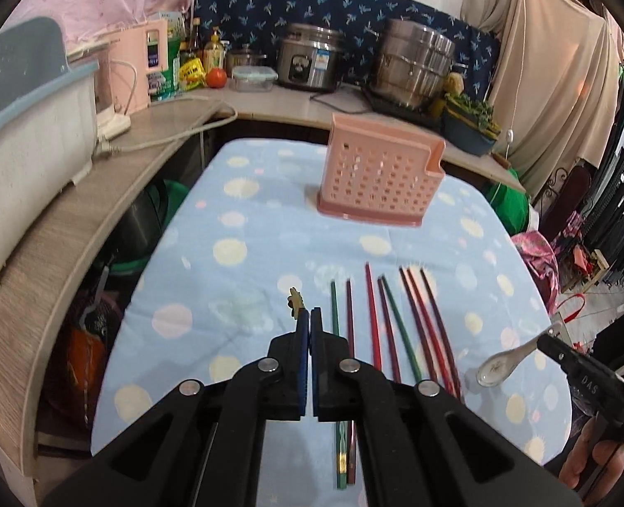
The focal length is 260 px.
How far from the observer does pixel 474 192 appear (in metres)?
0.57

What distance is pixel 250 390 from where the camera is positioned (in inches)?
2.55

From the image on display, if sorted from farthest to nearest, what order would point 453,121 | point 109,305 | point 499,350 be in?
point 453,121, point 109,305, point 499,350

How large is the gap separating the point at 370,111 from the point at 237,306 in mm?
763

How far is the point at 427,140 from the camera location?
1.143 feet

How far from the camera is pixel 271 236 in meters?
0.34

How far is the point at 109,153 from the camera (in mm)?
302

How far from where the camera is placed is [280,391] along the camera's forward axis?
7.0cm

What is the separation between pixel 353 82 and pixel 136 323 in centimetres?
124.9

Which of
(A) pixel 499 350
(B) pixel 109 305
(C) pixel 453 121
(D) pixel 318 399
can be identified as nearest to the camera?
(D) pixel 318 399

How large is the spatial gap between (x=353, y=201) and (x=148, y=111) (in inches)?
21.46

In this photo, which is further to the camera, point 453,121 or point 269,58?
point 269,58

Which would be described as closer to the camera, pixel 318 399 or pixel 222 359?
pixel 318 399

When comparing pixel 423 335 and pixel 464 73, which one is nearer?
pixel 423 335

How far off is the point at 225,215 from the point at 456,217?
17.17 inches

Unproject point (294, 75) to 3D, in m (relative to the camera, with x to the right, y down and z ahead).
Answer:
(-0.059, -0.608, 0.718)

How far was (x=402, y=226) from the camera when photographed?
0.40 m

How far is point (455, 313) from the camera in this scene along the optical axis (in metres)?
0.30

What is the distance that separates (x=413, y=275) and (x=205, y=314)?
0.27m

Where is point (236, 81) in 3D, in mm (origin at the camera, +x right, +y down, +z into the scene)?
(-242, -547, 651)

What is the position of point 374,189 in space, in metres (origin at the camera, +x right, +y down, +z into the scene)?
(0.092, -0.094, 0.359)

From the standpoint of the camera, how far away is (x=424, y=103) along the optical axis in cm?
71.7

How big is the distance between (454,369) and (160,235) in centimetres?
69.0
